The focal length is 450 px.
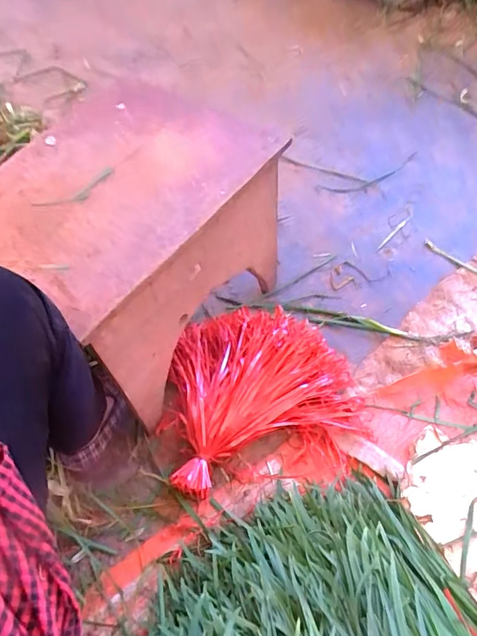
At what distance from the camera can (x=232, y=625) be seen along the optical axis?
16.34 inches

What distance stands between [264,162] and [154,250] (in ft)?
0.759

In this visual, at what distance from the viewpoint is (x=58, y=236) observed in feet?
2.198

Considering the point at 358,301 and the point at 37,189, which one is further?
the point at 358,301

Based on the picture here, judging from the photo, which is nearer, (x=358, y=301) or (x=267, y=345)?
(x=267, y=345)

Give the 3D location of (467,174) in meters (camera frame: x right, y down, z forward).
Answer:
(0.580, -0.346, 1.194)

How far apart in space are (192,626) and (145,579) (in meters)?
0.210

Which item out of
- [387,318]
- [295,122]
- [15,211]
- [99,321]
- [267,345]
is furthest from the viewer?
[295,122]

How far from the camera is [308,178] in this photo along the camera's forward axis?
48.43 inches

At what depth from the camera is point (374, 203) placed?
115.6 centimetres

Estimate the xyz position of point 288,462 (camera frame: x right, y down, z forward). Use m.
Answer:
(0.088, 0.255, 0.743)

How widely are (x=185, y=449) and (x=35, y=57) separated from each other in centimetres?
155.5

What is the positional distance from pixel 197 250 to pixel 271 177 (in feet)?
0.656

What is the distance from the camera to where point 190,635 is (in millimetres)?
459

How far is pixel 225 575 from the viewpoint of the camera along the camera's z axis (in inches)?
21.34

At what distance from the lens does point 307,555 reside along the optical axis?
1.733 ft

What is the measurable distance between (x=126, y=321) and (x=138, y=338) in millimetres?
50

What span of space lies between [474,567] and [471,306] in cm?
53.2

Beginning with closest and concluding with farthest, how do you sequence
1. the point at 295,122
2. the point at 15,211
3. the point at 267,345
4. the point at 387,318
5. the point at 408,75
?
the point at 15,211
the point at 267,345
the point at 387,318
the point at 295,122
the point at 408,75

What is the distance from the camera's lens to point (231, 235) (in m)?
0.752

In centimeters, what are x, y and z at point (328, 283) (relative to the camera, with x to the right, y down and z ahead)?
(20.0, -6.5, 101.0)

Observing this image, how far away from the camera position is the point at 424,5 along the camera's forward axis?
1.700m
